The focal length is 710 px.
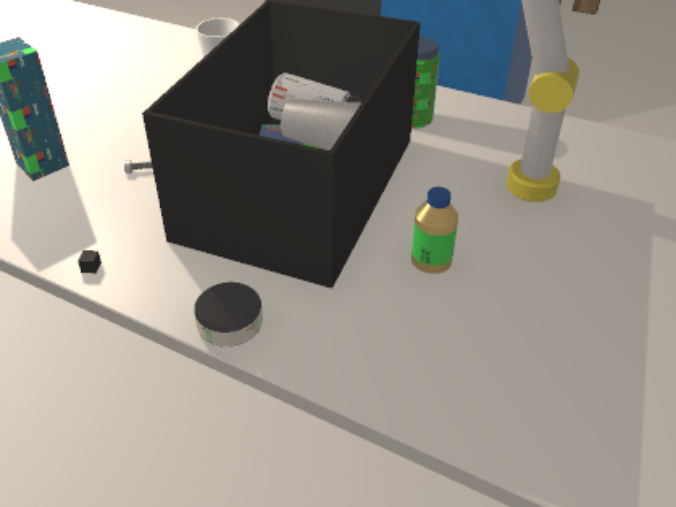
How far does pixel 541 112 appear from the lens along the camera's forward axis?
3.331 feet

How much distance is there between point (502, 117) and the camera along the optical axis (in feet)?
4.210

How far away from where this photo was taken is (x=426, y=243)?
95.3 centimetres

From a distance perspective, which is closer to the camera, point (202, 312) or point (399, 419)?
point (399, 419)

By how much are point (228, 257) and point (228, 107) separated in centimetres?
25.2

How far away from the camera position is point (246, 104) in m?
1.151

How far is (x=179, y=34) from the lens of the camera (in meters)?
1.532

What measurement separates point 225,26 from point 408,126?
1.488 ft

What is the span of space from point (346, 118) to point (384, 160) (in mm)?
126

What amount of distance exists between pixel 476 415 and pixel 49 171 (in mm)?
777

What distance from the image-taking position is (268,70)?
3.944 feet

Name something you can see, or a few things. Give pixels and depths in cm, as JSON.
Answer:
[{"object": "cup", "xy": [317, 121], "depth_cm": 98.8}, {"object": "box", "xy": [25, 107], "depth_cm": 105.3}, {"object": "bottle", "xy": [434, 233], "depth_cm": 93.7}]

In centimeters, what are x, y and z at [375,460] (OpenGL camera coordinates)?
(7.2, -41.1, -145.9)

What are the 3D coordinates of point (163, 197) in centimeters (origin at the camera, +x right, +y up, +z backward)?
(-24.2, 7.7, -96.8)

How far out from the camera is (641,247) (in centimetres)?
103.1

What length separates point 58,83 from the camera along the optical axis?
137.2 cm
